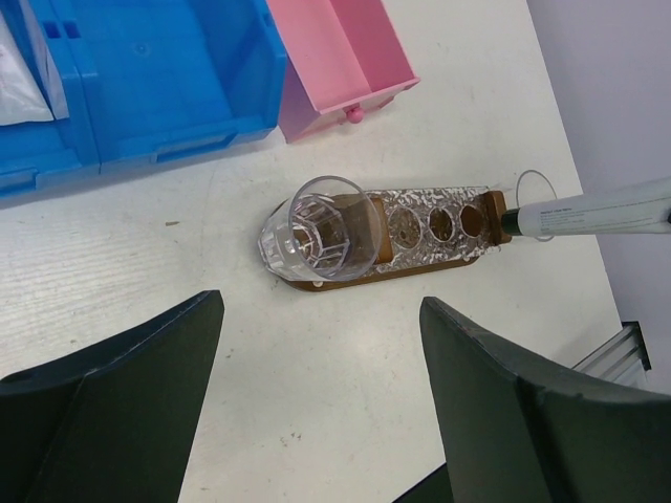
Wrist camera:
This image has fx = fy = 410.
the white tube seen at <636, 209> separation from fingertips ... 11.6 inches
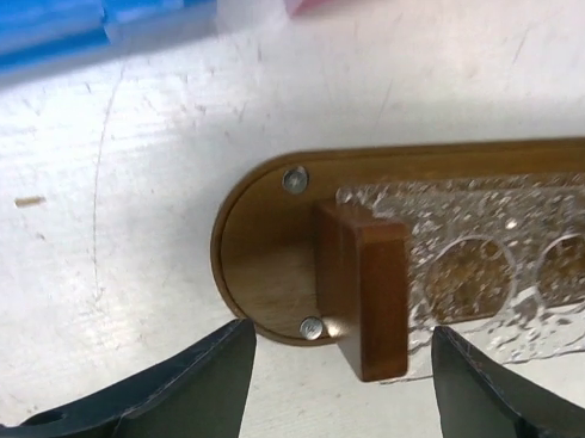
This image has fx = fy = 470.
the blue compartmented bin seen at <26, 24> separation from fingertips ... 5.8 inches
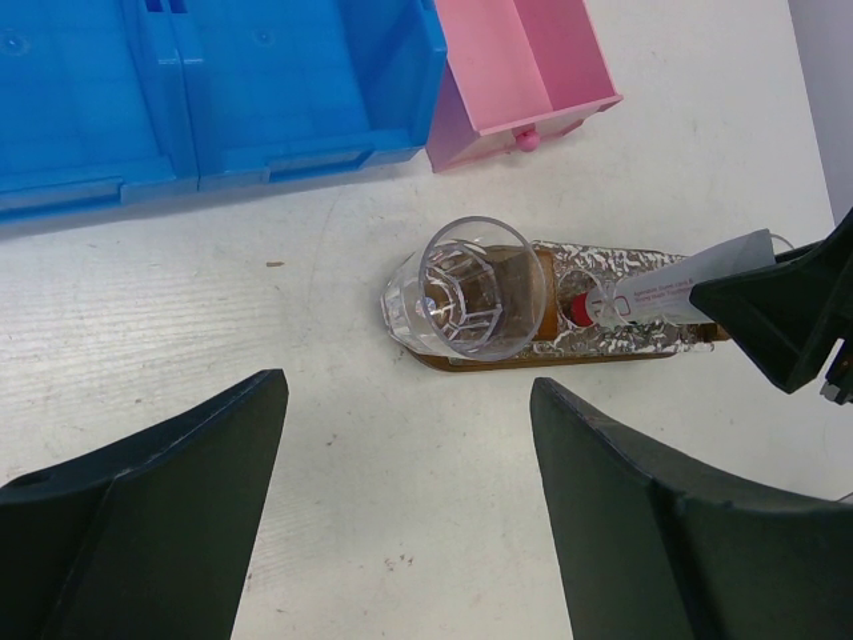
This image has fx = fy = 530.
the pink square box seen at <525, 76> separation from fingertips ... 16.4 inches
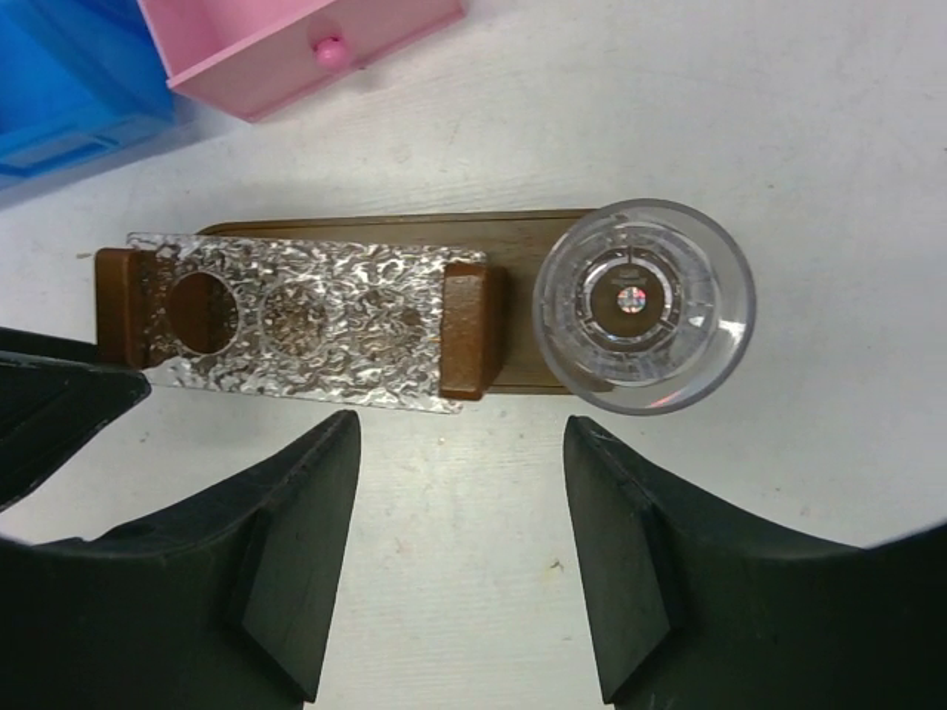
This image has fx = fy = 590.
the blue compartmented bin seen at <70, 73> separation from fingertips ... 11.4 inches
